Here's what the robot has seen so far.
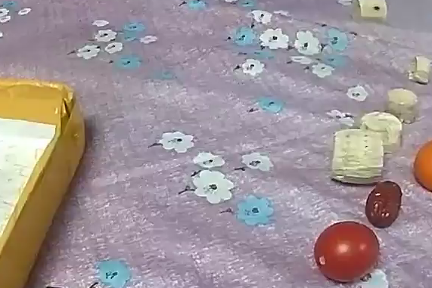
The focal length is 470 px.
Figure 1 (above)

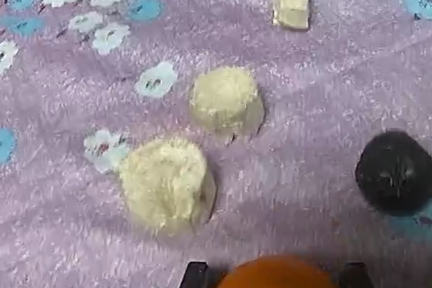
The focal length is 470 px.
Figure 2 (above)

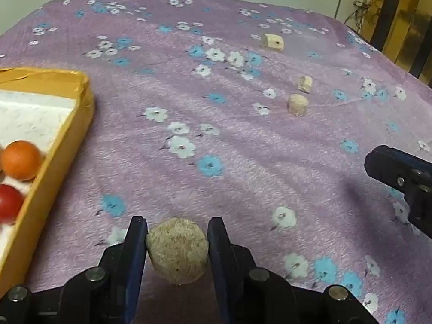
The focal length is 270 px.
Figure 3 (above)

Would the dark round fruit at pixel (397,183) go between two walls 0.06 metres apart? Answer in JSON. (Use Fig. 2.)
{"estimate": true}
